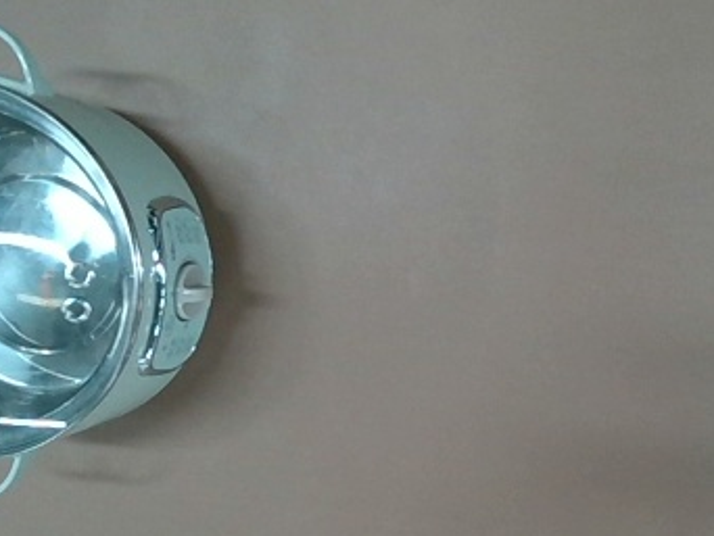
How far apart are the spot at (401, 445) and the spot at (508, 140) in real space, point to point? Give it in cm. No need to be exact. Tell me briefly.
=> Close to 25 cm.
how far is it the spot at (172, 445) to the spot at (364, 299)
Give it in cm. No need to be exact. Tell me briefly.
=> ~20 cm
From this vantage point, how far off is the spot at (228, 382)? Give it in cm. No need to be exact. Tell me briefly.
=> 66 cm, roughly.
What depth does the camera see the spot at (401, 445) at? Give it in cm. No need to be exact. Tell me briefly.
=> That's 64 cm.
